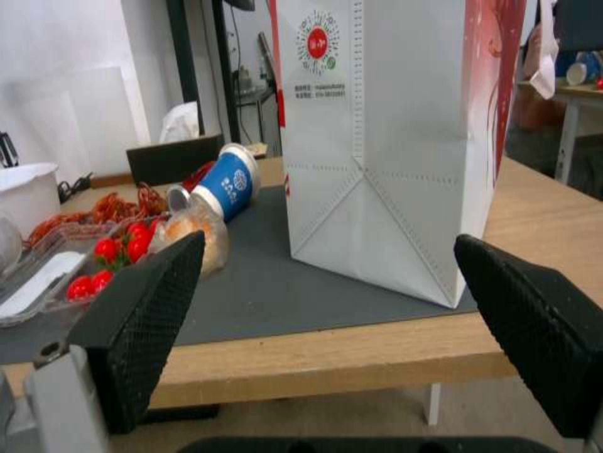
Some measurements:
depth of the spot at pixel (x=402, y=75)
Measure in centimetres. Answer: Its depth is about 24.1 centimetres.
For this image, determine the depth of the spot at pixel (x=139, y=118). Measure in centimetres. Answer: Looks like 79.7 centimetres.
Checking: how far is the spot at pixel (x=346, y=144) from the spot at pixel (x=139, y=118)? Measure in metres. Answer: Best guess: 0.712 metres.
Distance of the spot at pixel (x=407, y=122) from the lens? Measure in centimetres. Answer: I'd say 24.8 centimetres.
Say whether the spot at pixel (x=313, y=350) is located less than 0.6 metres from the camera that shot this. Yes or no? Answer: Yes.
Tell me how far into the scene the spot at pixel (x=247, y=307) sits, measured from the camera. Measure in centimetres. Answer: 30.7 centimetres or so.
